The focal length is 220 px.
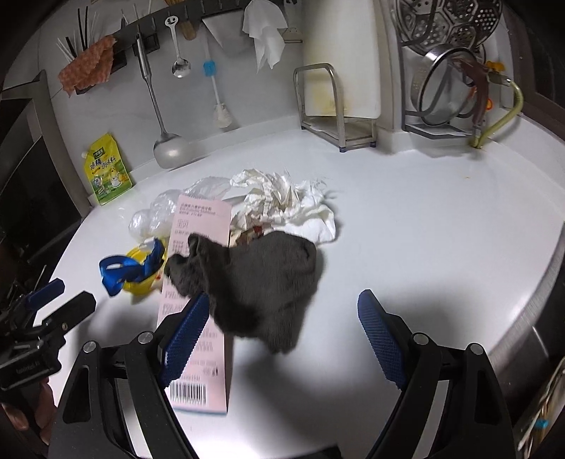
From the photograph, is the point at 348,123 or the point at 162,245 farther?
the point at 348,123

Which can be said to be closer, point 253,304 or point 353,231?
point 253,304

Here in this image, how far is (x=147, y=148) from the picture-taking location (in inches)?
17.61

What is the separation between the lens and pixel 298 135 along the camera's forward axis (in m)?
0.483

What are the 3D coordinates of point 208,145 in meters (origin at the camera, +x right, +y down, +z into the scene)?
(-0.191, -0.242, 0.493)

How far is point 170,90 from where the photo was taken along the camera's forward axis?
1.227 feet

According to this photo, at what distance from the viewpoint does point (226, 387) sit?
4.74 inches

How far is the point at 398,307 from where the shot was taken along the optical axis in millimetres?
143

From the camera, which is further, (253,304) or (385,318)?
(253,304)

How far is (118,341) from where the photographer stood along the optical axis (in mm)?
152

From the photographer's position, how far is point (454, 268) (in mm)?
153

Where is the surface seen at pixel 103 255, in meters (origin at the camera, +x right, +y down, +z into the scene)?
(-0.294, 0.023, 0.265)

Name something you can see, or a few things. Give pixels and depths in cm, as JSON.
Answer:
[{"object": "stiff pink slip", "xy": [207, 356], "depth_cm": 12.9}, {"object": "grey cloth", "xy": [261, 286], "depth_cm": 14.7}]

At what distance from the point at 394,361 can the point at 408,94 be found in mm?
398

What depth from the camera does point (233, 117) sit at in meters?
0.472

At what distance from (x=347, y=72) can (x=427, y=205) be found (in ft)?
0.775

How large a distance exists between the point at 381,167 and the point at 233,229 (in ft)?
0.826

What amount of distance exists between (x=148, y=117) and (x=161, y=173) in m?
0.158
